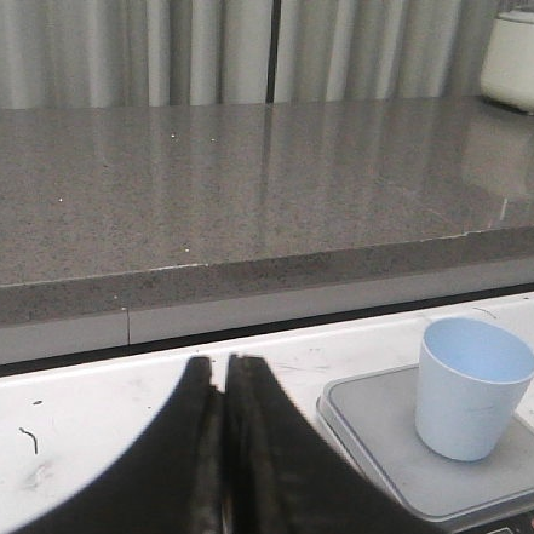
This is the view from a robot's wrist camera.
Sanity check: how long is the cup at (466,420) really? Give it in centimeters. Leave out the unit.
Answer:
10.2
